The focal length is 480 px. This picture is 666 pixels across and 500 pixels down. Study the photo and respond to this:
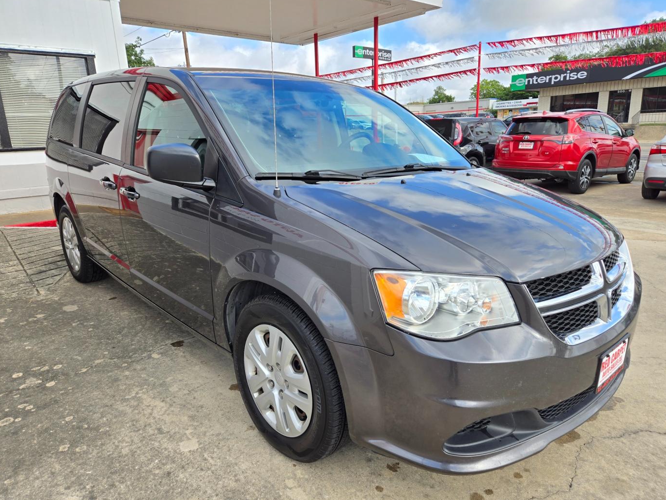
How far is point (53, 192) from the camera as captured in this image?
4.47 m

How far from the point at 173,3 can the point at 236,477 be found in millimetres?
8768

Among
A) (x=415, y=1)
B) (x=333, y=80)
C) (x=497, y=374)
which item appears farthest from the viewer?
(x=415, y=1)

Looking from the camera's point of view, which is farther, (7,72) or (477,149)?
(477,149)

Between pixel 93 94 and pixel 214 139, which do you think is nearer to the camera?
pixel 214 139

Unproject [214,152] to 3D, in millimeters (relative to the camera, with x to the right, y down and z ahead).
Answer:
(-577, -473, 2354)

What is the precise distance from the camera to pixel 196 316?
2.63 meters

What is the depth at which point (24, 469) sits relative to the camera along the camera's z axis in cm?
215

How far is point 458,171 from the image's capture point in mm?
2837

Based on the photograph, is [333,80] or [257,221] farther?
[333,80]

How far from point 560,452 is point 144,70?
3205 mm

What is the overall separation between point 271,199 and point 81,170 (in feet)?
7.73

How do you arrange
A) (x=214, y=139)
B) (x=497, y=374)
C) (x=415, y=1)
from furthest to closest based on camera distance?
(x=415, y=1) → (x=214, y=139) → (x=497, y=374)

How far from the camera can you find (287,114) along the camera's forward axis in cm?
265

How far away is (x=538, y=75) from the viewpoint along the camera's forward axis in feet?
140

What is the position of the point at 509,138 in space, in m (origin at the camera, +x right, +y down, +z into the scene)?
(3.63, -2.29, 9.88)

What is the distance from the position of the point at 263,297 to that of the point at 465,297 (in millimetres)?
858

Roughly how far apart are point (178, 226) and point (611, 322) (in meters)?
2.09

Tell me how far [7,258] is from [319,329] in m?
4.92

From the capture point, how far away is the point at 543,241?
1892 millimetres

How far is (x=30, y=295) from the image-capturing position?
13.9 ft

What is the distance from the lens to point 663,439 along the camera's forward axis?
231 centimetres

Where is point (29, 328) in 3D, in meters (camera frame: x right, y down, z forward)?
(-2.23, 0.58, 3.58)
